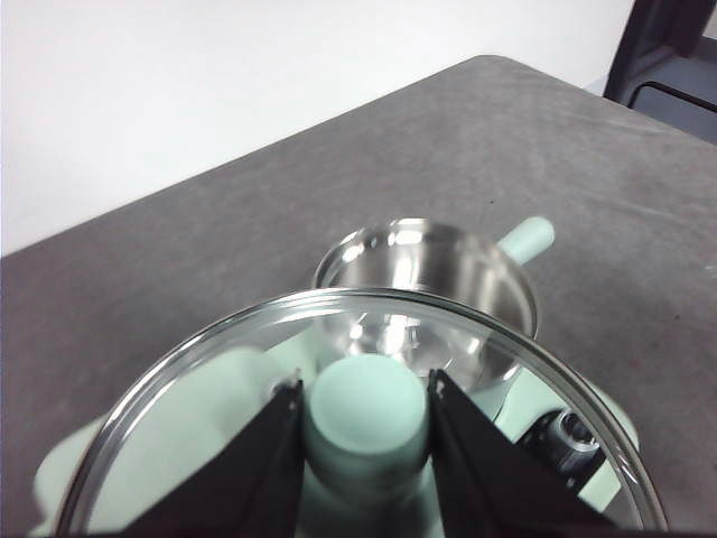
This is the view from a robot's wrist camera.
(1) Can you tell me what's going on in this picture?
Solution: A dark gripper is at the pale green knob of a clear glass lid, with a shiny metal pot and some pale green items on a dark grey surface beyond it.
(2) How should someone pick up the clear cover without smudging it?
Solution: Grip it by the round knob on top and lift it straight up.
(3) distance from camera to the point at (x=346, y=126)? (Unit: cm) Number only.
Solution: 76
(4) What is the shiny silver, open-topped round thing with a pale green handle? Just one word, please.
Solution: Pot
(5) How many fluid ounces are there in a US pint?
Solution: There are 16 US fluid ounces in a US pint.
